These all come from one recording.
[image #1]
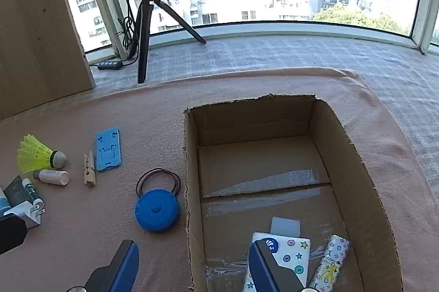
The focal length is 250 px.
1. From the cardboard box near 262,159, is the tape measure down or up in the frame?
down
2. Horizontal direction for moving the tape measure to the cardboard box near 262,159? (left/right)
right
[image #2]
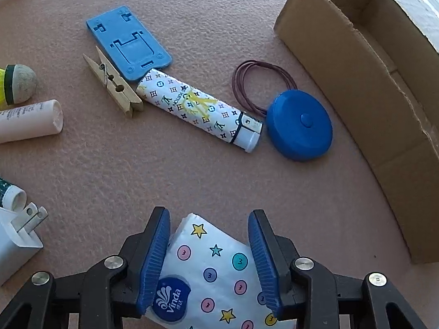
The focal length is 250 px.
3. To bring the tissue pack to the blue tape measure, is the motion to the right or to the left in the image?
right
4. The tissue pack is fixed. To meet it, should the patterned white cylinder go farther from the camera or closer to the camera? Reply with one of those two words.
closer
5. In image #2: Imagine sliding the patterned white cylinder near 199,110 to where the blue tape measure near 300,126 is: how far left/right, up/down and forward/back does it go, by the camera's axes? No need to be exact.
right by 65 mm, then down by 9 mm, then forward by 6 mm
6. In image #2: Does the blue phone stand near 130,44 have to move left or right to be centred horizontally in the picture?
right
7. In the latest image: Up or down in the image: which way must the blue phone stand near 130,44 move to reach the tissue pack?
down
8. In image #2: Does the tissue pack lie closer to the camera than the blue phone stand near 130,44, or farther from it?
closer
